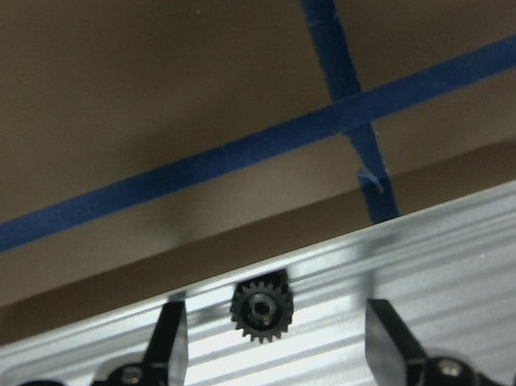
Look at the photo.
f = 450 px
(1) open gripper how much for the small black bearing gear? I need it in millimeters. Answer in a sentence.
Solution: I'd put it at 21 millimeters.
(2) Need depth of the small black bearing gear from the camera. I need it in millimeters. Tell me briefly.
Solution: 154 millimeters, roughly.
